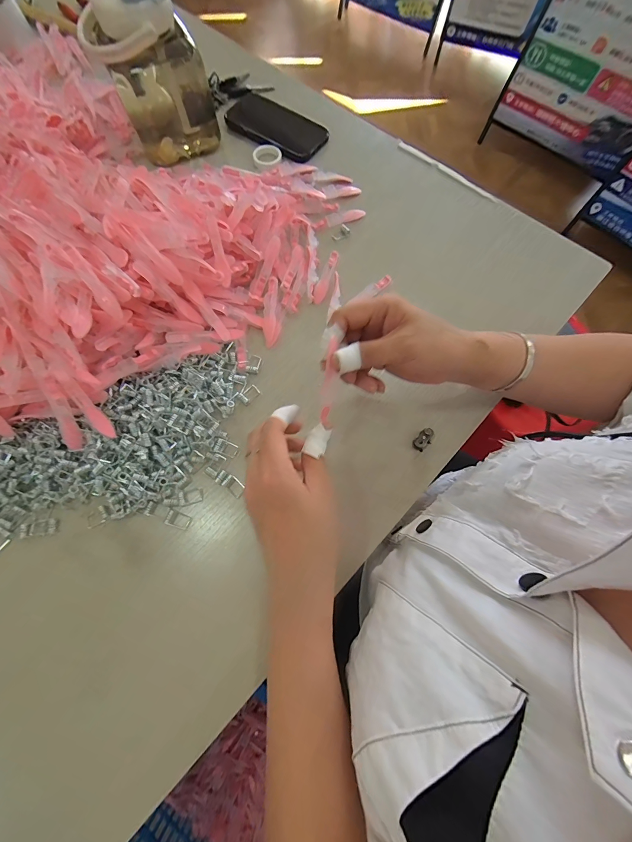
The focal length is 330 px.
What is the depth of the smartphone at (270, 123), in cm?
49.8
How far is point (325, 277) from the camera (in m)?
0.407
